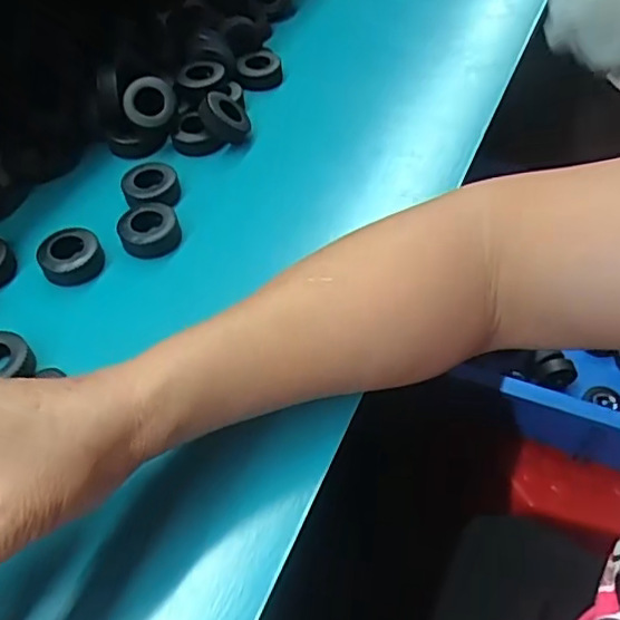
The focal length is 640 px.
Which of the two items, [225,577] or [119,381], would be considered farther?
[225,577]

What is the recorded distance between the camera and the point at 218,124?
1.569 feet

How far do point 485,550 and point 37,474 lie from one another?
34.7cm

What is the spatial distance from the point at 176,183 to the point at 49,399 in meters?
0.249

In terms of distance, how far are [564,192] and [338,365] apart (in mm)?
131

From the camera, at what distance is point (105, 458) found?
243mm

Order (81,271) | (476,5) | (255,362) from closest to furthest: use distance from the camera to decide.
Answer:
(255,362)
(81,271)
(476,5)

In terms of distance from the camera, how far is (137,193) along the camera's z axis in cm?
44.5

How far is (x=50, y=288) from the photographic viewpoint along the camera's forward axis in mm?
419

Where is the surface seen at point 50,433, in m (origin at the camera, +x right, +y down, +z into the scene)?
(-0.094, 0.045, 0.233)

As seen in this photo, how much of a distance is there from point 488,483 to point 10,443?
0.490 m

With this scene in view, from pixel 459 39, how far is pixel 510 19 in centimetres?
6.2

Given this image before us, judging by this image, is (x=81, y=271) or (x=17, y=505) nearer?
(x=17, y=505)

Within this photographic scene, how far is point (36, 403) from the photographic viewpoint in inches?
9.39

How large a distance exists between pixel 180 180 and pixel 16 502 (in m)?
0.296

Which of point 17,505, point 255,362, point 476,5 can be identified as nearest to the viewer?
point 17,505

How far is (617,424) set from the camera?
1.715 ft

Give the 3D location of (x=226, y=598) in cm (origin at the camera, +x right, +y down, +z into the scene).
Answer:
(-3.6, 12.5, 27.9)

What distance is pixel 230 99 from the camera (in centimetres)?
50.6

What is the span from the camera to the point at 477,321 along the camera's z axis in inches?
12.57

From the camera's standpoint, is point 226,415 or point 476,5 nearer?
point 226,415

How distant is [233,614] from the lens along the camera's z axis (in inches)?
10.79

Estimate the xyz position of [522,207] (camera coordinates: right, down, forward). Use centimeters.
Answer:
(9.9, -4.8, 30.1)
